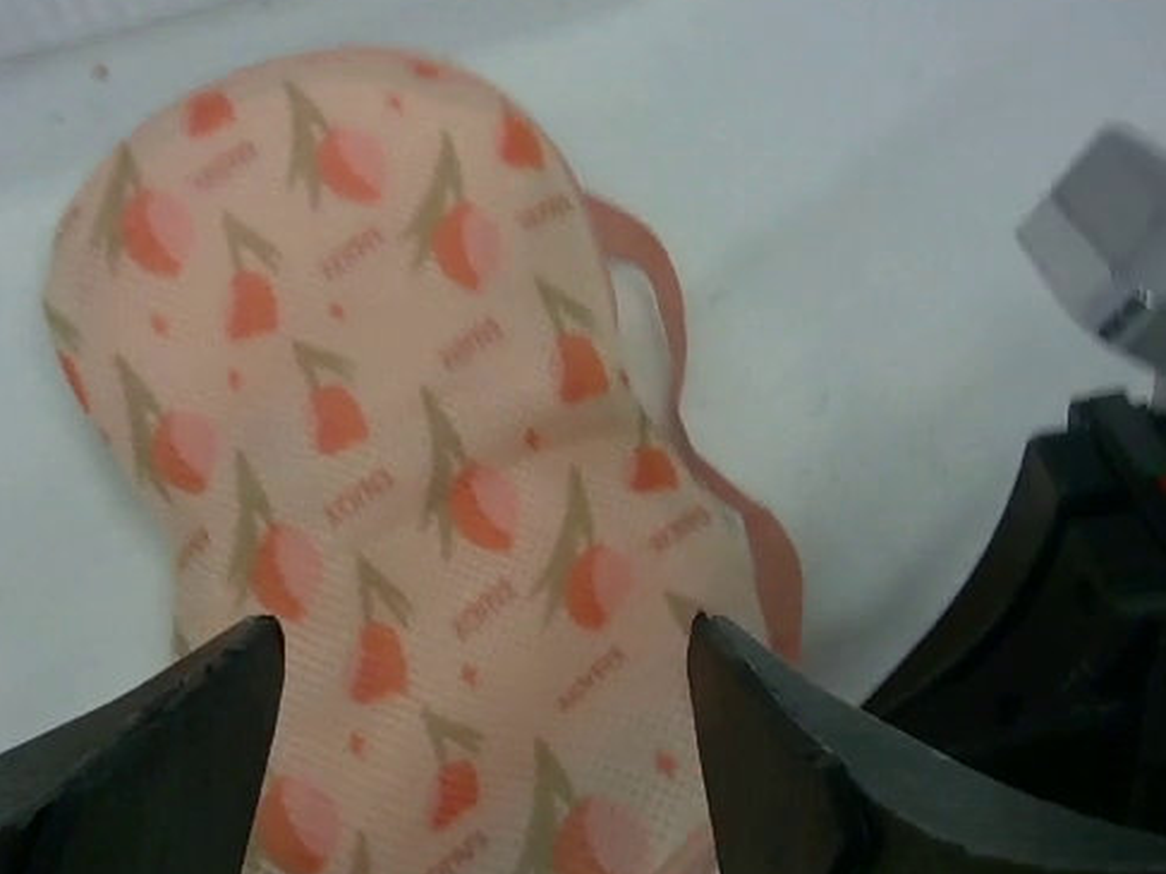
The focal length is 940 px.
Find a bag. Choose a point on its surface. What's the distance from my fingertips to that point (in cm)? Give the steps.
Where the fingertips would meet: pixel (497, 624), depth ≈ 14.8 cm
Bag: pixel (329, 300), depth ≈ 29.1 cm
Forward = object depth - fingertip depth = 29.1 - 14.8 = 14.3 cm
Right of the fingertips ≈ -6.0 cm
Down from the fingertips ≈ -7.7 cm
Distance = sqrt(forward^2 + right^2 + down^2) = sqrt(14.3^2 + (-6.0)^2 + (-7.7)^2) = 17.3 cm
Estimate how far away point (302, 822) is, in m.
0.253
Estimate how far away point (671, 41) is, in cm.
39.7
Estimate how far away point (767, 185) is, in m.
0.386
